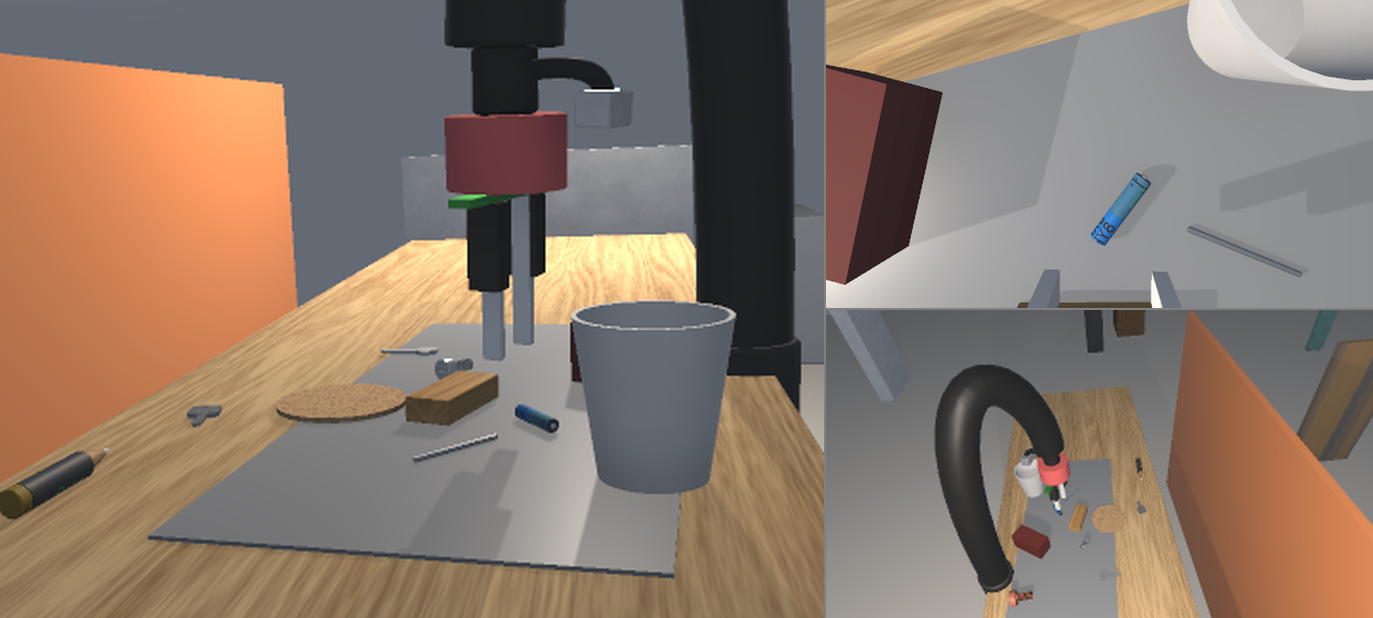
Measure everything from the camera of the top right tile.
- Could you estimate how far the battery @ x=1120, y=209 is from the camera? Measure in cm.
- 19.4 cm
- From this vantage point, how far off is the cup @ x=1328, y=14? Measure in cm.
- 16.6 cm
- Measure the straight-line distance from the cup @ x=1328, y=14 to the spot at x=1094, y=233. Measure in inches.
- 6.3 in
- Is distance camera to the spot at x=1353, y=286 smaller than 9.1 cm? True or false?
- false
